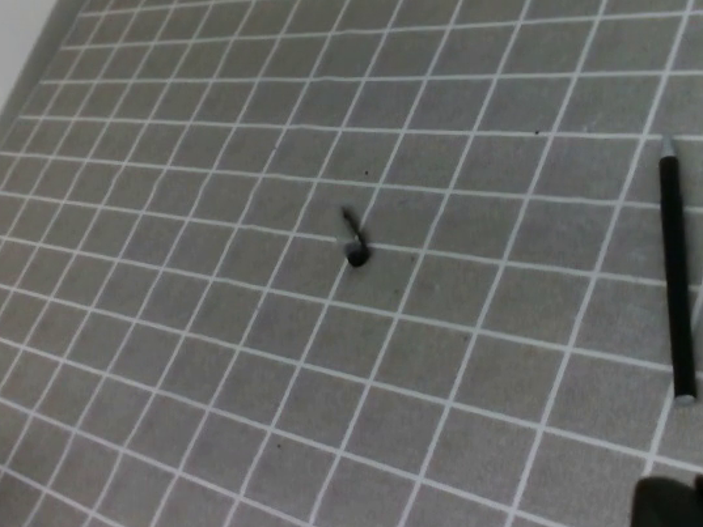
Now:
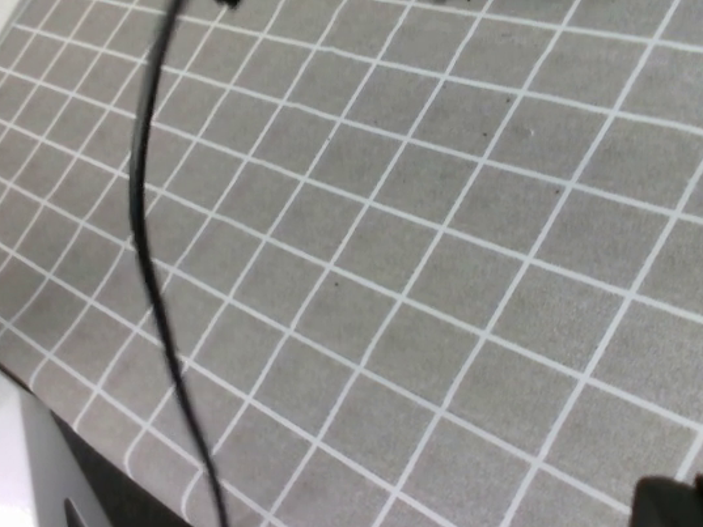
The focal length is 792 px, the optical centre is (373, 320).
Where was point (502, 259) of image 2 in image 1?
[425, 406]
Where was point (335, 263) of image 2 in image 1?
[276, 425]
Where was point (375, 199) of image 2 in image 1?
[305, 360]
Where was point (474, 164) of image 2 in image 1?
[390, 319]
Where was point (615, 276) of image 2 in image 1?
[526, 412]
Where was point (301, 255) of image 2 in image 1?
[243, 421]
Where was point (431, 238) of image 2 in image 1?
[360, 393]
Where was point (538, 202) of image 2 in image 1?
[450, 349]
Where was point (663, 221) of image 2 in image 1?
[559, 357]
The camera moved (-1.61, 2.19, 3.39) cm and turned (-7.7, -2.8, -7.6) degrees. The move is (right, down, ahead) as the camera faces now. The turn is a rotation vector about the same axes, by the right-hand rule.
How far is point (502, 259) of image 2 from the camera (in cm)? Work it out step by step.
In image 1: (425, 406)
Lens distortion: small
With the camera's turn undone = (425, 406) rotated by (7.7, 2.8, 7.6) degrees = (459, 308)
Disparity in y = 308 − 259 = 49 px
Pixels from centre = 308 − 320 = -12 px
Depth = (focal length × move down − pixels from centre × move ahead) / disparity = (792 × 2.19 − (-12) × 3.39) / 49 = (1734.48 − (-40.68)) / 49 = 1775.16 / 49 = 36.2 cm
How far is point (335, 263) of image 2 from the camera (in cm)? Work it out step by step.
In image 1: (276, 425)
Lens distortion: small
With the camera's turn undone = (276, 425) rotated by (7.7, 2.8, 7.6) degrees = (310, 307)
Disparity in y = 307 − 263 = 44 px
Pixels from centre = 307 − 320 = -13 px
Depth = (focal length × move down − pixels from centre × move ahead) / disparity = (792 × 2.19 − (-13) × 3.39) / 44 = (1734.48 − (-44.07)) / 44 = 1778.55 / 44 = 40.4 cm
